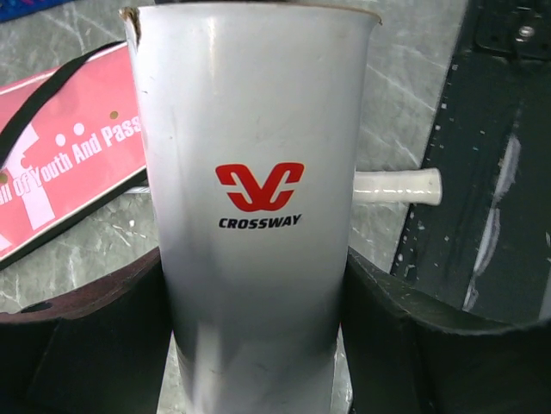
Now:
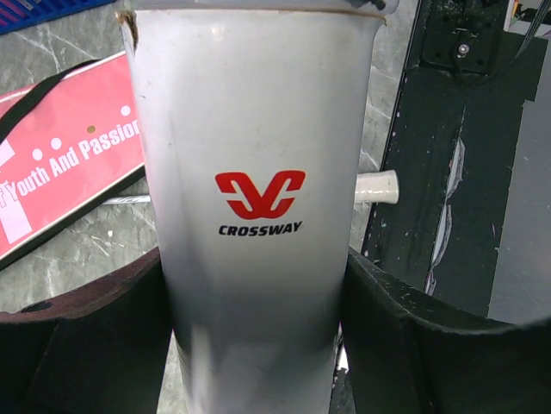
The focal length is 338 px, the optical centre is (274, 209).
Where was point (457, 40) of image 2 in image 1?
[518, 21]
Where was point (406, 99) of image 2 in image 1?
[454, 89]
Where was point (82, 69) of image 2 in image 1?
[106, 51]
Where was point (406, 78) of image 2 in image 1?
[455, 65]
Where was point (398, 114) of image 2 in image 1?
[443, 105]
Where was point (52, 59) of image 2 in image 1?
[78, 41]
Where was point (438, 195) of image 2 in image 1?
[485, 197]
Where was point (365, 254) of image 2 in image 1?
[399, 258]
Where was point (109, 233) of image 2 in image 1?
[131, 222]
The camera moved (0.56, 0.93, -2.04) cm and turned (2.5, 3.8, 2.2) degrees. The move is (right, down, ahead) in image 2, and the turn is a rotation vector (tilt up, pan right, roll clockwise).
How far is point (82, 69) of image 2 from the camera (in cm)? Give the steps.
In image 1: (106, 51)
Lens distortion: small
Without the rotation = (106, 51) rotated by (-2.5, -3.8, -2.2) degrees = (75, 70)
Disparity in x = 75 - 82 = -7 px, too small to triangulate
Depth by eye: about 34.0 cm
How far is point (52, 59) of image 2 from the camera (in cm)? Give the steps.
In image 1: (78, 41)
Lens distortion: small
Without the rotation = (78, 41) rotated by (-2.5, -3.8, -2.2) degrees = (45, 61)
Disparity in x = 45 - 52 = -7 px, too small to triangulate
Depth by eye: about 39.6 cm
